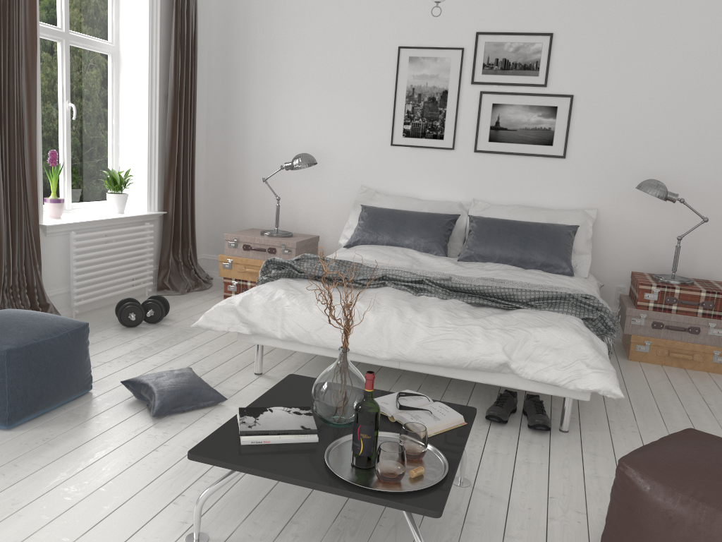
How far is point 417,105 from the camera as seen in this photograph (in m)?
5.23

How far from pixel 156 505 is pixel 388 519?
0.83 meters

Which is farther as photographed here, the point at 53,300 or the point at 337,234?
the point at 337,234

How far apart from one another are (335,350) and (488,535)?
4.28 feet

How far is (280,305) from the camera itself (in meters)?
3.36

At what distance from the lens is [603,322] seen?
10.5 ft

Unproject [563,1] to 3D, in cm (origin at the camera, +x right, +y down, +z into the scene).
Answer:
(155, -206, 479)

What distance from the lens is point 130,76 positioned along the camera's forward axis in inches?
199

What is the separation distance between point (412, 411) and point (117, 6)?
4.32 meters

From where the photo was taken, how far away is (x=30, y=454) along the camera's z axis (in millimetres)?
2501

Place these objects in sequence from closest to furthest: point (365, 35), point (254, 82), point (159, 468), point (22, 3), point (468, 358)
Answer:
point (159, 468) < point (468, 358) < point (22, 3) < point (365, 35) < point (254, 82)

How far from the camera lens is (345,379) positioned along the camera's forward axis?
7.09 feet

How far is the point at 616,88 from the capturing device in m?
4.77

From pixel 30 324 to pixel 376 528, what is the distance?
1.82 meters

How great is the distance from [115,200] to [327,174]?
1.78 m

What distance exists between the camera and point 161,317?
4392 mm

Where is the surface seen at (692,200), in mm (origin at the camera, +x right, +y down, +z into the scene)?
(2505, -531, 4731)

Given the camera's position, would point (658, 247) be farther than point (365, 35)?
No

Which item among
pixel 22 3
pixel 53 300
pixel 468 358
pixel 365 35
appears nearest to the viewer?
pixel 468 358

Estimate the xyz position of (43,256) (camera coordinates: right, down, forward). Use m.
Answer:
(-2.11, -0.10, 4.16)

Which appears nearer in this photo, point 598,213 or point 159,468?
point 159,468

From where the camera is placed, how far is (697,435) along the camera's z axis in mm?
2195

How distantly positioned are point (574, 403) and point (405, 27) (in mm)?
3324
